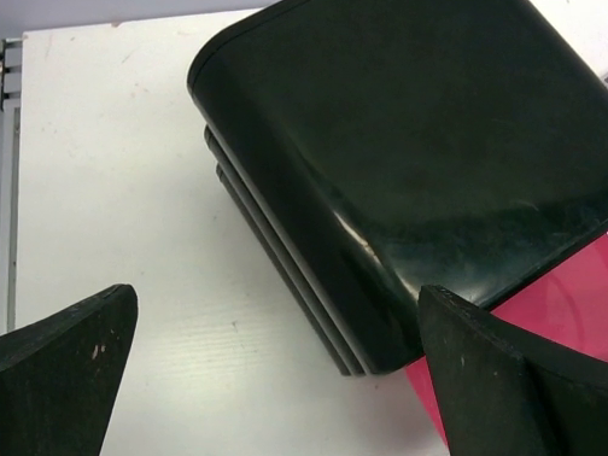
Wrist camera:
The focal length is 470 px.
depth of the point at (591,373)
(Unit: centimetres) Answer in JSON. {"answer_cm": 7.7}
depth of the point at (199,122)
(Unit: centimetres) Answer in JSON. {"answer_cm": 43.1}
depth of the point at (526,381)
(Unit: centimetres) Answer in JSON. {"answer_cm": 8.1}
depth of the point at (576,314)
(Unit: centimetres) Answer in JSON. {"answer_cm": 25.6}
depth of the point at (369,81)
(Unit: centimetres) Answer in JSON. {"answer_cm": 23.7}
